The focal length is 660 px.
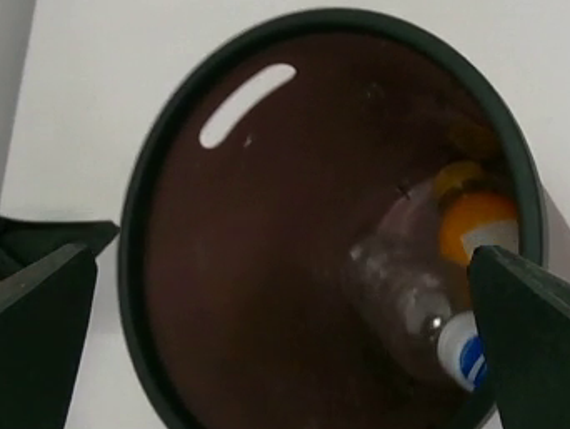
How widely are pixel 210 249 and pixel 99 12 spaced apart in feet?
1.605

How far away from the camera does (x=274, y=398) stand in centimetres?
32.7

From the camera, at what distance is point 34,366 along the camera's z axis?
118 millimetres

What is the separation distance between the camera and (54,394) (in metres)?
0.128

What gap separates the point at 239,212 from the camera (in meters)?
0.363

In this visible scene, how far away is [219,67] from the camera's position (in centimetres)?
30.3

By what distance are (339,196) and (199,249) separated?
0.415 feet

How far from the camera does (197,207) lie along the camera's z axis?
1.110 ft

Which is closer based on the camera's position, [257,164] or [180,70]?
[257,164]

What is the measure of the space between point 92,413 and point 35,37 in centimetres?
44.4

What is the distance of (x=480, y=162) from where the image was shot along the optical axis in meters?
0.425

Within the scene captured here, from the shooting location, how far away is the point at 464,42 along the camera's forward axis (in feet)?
1.633

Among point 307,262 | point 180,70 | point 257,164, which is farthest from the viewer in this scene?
point 180,70

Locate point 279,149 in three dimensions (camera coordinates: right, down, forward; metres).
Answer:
(-0.003, -0.037, 0.368)

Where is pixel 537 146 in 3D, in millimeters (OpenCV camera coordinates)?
(179, -48, 459)

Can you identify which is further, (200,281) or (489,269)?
(200,281)

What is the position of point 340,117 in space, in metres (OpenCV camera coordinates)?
(0.032, -0.055, 0.368)

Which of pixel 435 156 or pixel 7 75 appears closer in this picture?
pixel 435 156

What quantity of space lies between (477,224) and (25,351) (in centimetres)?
34.1

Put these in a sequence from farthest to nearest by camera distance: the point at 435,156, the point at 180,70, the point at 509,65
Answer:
the point at 180,70 > the point at 509,65 > the point at 435,156

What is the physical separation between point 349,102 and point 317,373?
0.149m

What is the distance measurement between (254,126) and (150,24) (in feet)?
1.283

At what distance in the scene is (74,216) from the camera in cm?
69.4
